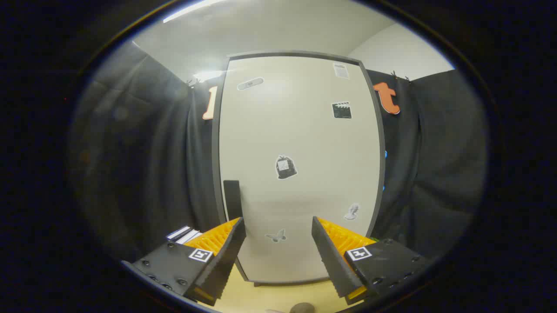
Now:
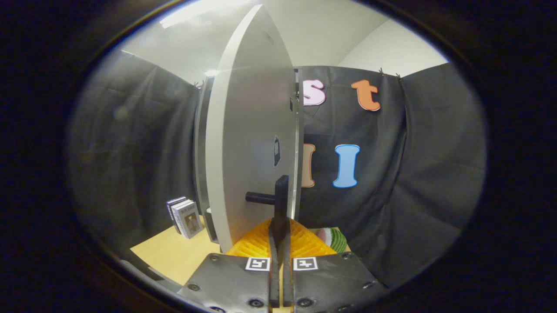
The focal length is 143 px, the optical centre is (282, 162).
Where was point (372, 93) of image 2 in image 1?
[392, 96]
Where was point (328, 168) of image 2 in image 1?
hidden
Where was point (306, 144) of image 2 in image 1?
hidden
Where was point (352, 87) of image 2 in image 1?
[374, 90]
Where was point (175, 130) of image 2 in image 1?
[168, 137]
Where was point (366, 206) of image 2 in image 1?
[391, 209]
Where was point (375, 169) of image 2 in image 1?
[399, 172]
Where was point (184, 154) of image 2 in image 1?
[180, 167]
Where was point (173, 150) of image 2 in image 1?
[167, 162]
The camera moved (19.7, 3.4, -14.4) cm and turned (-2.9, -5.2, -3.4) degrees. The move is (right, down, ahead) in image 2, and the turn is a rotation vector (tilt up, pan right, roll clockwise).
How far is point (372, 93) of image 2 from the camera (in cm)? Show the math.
Match in image 1: (392, 96)
Lens distortion: too large to triangulate
Depth by eye: about 63.0 cm
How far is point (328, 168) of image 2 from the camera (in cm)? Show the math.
Match in image 1: hidden, so can't triangulate
Depth by eye: about 80.0 cm
